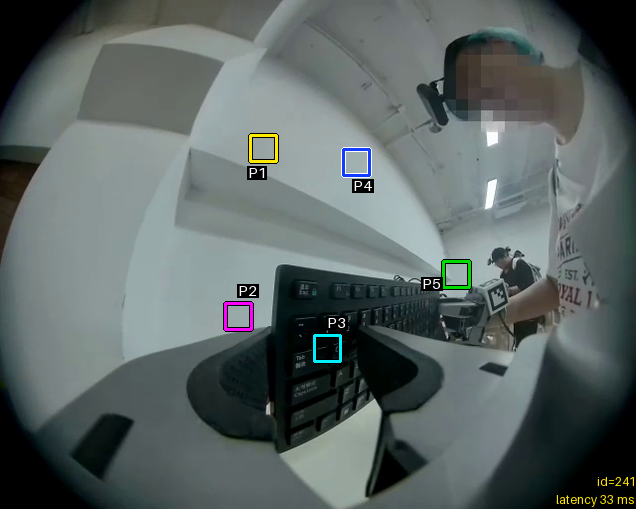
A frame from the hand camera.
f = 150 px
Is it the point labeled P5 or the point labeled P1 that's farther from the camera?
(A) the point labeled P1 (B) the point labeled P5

B

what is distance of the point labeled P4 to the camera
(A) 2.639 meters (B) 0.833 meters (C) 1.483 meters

B

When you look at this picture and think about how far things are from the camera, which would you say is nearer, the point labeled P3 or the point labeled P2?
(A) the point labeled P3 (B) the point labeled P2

A

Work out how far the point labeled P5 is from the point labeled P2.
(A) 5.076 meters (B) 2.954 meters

A

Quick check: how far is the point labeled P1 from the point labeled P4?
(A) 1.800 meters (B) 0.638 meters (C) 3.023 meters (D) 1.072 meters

B

